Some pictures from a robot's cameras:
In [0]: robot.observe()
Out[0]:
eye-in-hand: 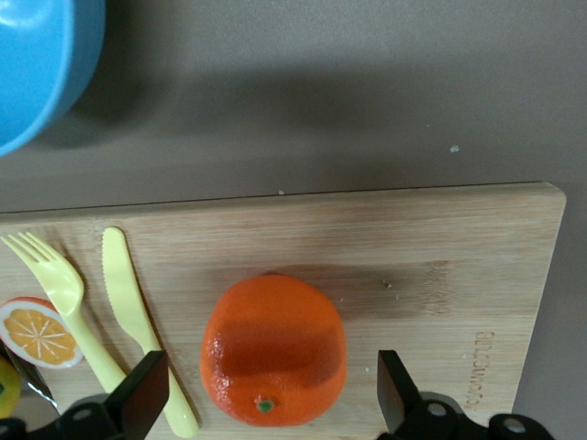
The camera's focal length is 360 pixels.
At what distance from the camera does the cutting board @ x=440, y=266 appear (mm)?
184 mm.
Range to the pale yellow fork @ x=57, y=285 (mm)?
203 mm.
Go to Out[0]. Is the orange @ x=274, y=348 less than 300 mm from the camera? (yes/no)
Yes.
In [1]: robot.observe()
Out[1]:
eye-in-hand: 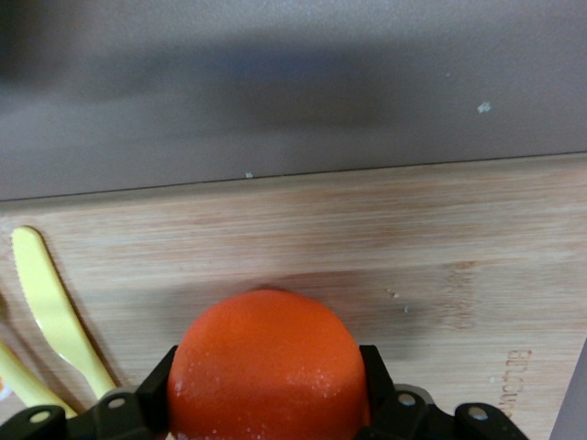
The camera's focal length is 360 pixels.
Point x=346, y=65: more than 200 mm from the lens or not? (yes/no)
No.
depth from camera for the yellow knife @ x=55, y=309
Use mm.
158 mm.
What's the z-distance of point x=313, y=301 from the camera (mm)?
140 mm.
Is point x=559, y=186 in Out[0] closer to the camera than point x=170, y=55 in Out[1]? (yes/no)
No.
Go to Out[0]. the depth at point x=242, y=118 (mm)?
171 mm.
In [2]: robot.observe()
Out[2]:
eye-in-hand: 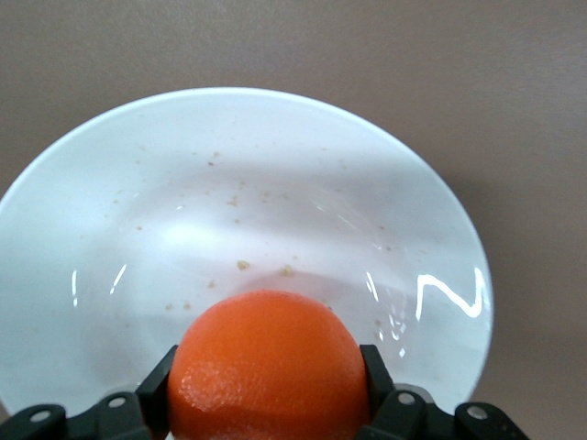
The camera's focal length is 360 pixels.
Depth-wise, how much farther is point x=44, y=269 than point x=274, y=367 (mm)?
47 mm.
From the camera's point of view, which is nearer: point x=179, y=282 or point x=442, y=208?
Point x=442, y=208.
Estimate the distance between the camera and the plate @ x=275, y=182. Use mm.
165 mm.
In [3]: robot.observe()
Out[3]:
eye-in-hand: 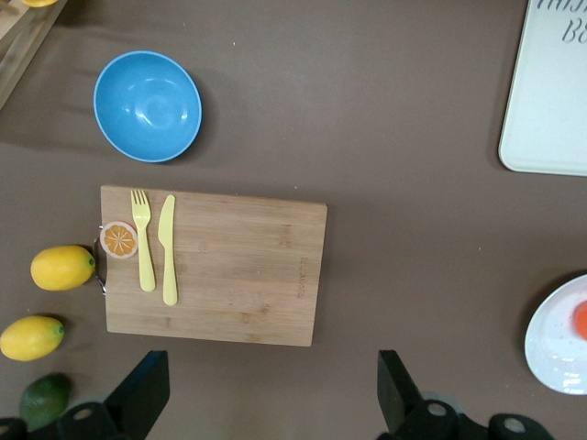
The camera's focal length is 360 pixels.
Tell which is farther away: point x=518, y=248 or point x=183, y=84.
Point x=518, y=248.
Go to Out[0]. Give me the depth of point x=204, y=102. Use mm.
169 mm.
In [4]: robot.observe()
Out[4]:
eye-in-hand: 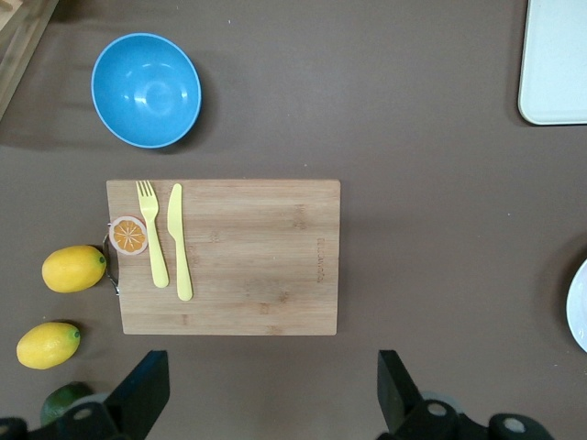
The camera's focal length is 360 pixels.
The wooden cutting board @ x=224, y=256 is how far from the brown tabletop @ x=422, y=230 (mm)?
293 mm.
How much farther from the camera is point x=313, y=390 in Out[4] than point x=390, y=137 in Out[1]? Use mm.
450 mm.
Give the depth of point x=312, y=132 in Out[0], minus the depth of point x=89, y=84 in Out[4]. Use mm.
-310 mm.
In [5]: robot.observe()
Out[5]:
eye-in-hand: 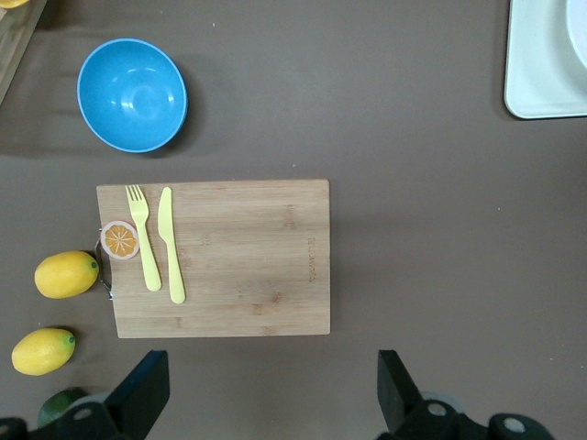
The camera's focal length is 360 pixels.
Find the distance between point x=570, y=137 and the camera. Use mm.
499 mm.
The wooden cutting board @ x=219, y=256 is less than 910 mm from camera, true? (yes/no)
Yes.
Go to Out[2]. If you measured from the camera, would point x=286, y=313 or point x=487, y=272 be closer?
Point x=286, y=313.
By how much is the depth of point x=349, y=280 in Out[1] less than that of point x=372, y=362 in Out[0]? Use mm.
75 mm.
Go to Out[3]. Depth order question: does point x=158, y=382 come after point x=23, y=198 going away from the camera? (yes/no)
No.
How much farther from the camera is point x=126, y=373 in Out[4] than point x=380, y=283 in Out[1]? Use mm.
428 mm.
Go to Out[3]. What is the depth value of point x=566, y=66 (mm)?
495 mm.
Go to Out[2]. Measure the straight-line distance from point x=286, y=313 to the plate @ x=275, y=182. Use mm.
65 mm.
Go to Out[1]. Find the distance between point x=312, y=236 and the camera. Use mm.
135 mm.
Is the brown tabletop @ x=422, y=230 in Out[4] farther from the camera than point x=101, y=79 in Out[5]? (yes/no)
Yes.
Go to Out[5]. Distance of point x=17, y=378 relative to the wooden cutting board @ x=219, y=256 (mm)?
400 mm.
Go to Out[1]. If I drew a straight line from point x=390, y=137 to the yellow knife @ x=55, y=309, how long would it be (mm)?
160 mm.
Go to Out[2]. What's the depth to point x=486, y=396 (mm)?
227 mm.
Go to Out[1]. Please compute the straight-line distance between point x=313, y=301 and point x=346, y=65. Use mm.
87 mm.
